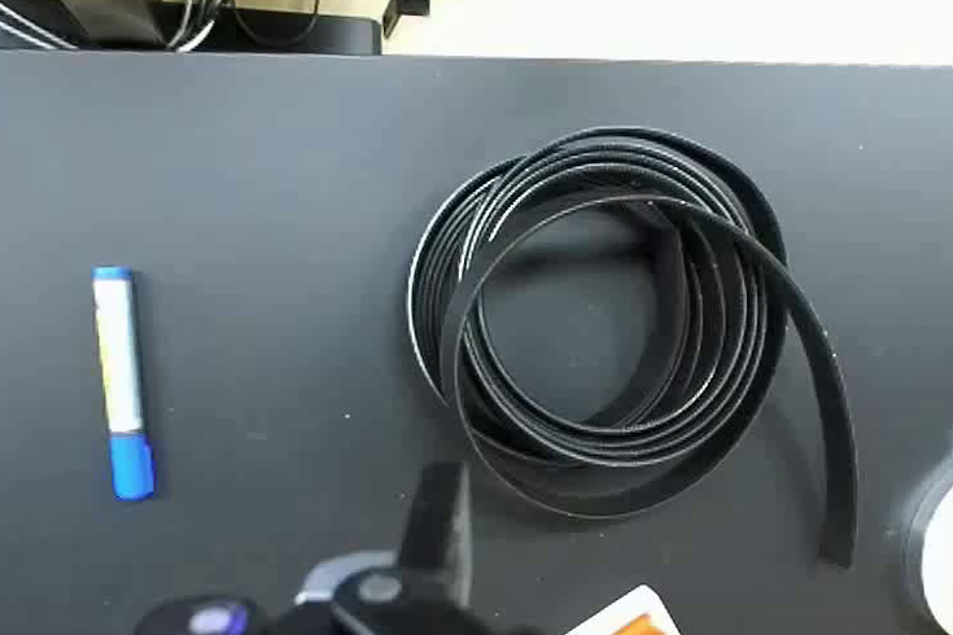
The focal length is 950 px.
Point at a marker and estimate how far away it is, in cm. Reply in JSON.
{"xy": [112, 279], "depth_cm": 51.2}
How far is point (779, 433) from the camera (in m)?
0.653
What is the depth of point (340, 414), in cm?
56.9
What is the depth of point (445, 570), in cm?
12.6
